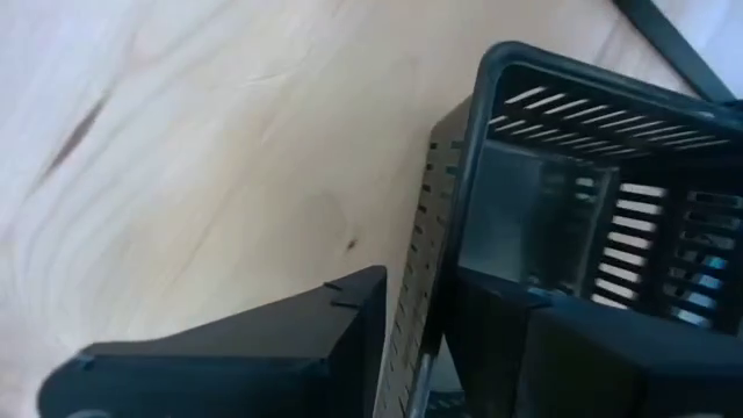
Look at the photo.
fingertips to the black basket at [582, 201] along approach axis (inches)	2.6
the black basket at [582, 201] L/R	right
